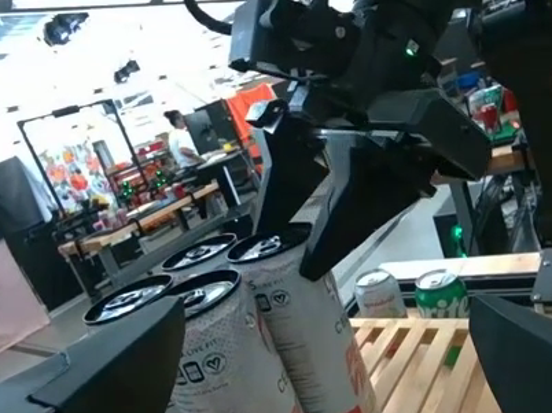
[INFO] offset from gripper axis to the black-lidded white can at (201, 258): 2.7 inches to the left, 2.1 inches down.
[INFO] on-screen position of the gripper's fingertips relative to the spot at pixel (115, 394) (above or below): Above.
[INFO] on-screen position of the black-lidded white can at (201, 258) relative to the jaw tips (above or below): Above.
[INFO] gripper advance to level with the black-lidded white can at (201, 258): 6.6 inches.
